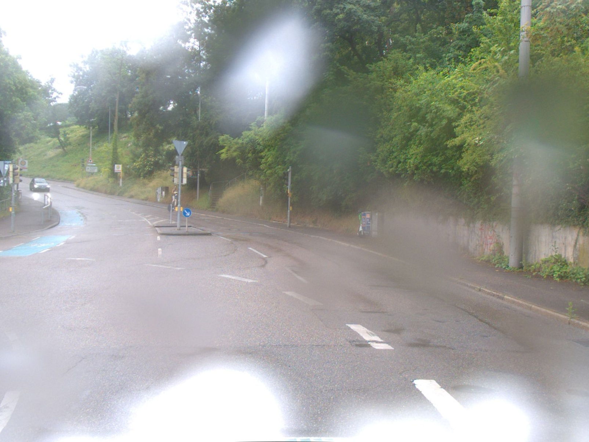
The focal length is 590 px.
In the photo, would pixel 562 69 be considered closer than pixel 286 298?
No

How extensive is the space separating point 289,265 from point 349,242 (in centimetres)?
781

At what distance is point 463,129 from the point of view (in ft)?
57.4

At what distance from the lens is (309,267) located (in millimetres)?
15858

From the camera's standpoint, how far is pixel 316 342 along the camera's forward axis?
7.22 meters

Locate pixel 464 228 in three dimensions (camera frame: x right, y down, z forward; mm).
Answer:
(5549, 223, 19493)

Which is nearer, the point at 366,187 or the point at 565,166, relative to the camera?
the point at 565,166

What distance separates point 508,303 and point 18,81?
34.4 metres

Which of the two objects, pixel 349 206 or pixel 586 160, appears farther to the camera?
pixel 349 206

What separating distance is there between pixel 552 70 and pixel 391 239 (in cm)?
1314

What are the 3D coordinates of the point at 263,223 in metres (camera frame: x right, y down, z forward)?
(-1.92, 0.14, 36.27)

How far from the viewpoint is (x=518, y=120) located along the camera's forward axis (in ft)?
45.5

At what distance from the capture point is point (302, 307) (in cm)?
976

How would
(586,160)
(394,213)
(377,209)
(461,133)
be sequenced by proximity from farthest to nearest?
(377,209) > (394,213) > (461,133) > (586,160)

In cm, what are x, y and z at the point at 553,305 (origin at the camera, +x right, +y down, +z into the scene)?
(429, 133, 996)

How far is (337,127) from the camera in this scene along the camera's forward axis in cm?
2507

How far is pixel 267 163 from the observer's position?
37.4 m

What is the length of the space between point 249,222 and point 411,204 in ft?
51.5

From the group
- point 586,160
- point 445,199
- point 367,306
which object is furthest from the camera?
point 445,199

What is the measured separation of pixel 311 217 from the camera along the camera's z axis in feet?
116

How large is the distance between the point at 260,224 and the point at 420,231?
14.6m

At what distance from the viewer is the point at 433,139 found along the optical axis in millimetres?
19922

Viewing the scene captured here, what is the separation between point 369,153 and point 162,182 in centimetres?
4046
